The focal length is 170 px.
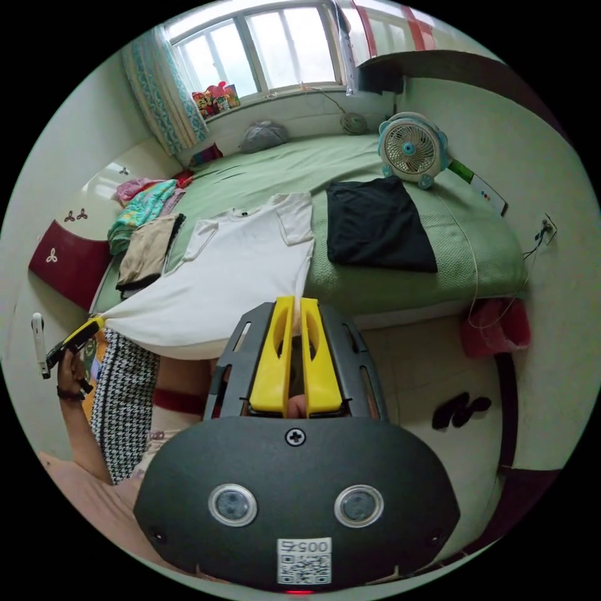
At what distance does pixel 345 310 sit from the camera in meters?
0.40

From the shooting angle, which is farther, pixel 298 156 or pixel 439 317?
pixel 298 156

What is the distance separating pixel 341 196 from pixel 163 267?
2.139 ft

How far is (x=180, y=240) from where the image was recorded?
57.1cm

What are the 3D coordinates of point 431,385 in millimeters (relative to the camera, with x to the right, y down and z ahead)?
(563, 358, 592)

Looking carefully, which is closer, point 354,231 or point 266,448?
point 266,448

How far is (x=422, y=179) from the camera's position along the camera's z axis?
449 millimetres

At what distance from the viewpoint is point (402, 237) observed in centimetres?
37.6

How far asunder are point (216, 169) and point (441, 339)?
70.77 inches

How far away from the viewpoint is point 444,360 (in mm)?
619

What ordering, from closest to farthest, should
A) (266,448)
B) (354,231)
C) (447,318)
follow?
1. (266,448)
2. (354,231)
3. (447,318)

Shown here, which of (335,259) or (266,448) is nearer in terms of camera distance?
(266,448)

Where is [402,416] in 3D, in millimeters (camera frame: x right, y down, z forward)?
(419, 469, 567)

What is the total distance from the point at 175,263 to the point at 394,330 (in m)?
0.94

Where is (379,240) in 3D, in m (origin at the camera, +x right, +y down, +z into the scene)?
(0.184, -0.151, 0.377)

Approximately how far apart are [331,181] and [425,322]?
0.74 meters

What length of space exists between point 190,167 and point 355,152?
58.81 inches

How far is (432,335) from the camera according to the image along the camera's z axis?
2.242ft

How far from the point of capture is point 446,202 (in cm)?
42.1

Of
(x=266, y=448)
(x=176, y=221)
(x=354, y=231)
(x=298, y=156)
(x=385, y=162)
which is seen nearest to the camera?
(x=266, y=448)

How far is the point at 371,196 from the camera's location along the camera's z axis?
1.485 ft

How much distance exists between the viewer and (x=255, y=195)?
607mm

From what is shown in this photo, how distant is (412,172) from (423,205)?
17.6 cm
